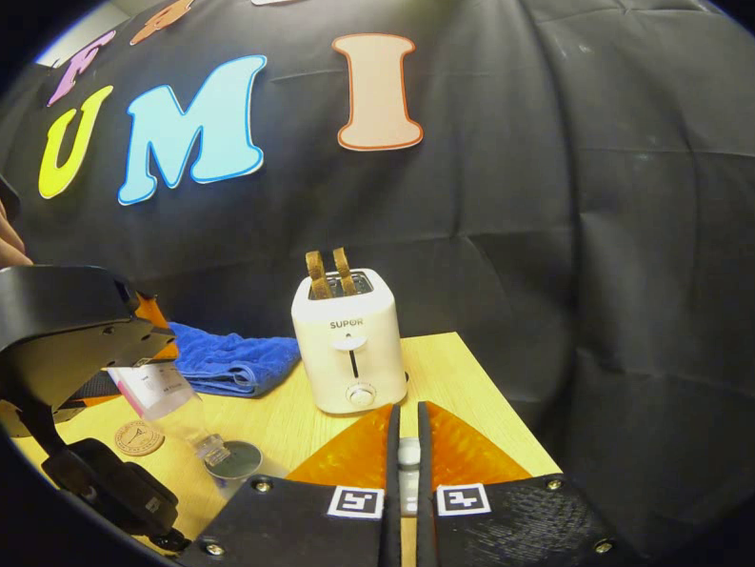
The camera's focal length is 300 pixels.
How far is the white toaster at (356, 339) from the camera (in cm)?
36.4
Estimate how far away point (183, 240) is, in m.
0.473
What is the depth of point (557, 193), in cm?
48.0
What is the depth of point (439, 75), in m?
0.506
